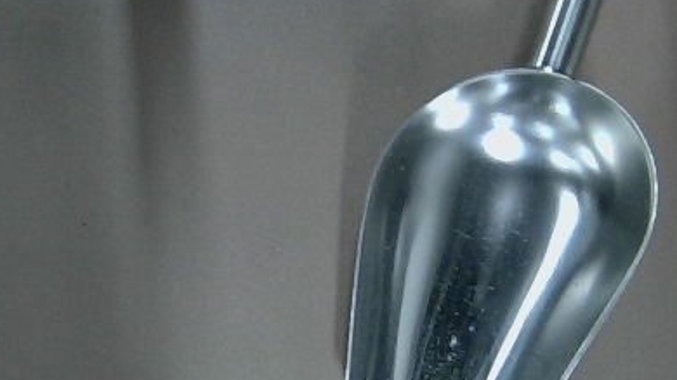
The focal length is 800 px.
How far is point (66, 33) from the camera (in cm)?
31.2
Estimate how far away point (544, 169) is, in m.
0.280
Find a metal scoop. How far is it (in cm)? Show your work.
Position in the image: (511, 207)
Endpoints: (436, 99), (648, 235)
Apparent size = √((648 − 436)² + (235 − 99)²) = 252 px
Physical size ≈ 8.9 cm
Distance = focal length × physical size / apparent size = 800 × 8.9 / 252 = 28.3 cm
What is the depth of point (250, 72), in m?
0.312
